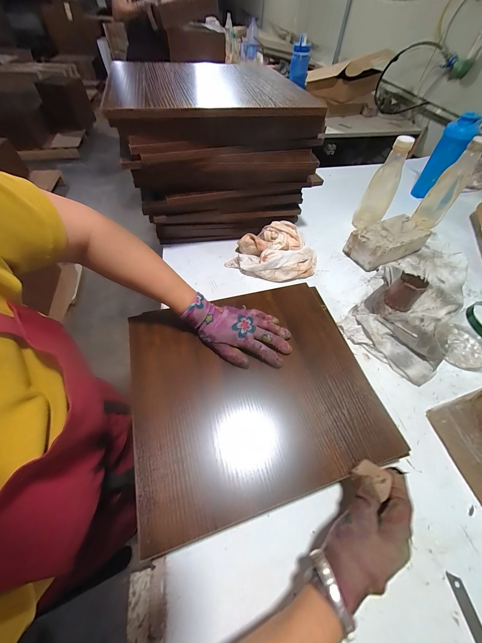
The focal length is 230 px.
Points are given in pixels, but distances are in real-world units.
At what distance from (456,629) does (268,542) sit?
0.772 feet

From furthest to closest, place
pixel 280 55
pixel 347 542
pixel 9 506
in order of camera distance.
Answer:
1. pixel 280 55
2. pixel 347 542
3. pixel 9 506

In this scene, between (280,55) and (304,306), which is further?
(280,55)

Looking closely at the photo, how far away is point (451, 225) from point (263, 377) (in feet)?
2.822

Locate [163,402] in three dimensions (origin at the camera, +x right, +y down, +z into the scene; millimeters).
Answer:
(-122, 127, 365)

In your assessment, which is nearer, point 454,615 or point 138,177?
point 454,615

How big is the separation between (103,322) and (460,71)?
228.3cm

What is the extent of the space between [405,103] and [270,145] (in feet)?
4.992

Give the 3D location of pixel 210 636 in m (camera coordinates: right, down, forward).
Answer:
(-0.035, 0.355, 0.263)

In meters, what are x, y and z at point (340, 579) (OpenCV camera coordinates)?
(0.098, 0.253, 0.229)

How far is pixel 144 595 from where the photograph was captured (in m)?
0.286

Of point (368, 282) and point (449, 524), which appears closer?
point (449, 524)

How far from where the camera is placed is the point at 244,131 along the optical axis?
1.372 ft

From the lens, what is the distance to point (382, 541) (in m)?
0.239

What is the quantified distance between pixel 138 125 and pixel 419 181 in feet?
3.050

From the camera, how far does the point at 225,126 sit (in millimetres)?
407

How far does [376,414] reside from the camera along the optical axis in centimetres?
36.3

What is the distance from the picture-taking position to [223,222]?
623 millimetres

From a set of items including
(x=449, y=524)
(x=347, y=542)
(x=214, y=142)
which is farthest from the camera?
(x=214, y=142)

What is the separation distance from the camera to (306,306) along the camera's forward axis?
1.543 feet

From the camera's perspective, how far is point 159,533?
0.272 m

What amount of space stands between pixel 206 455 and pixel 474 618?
37.6cm

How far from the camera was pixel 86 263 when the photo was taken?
326 mm
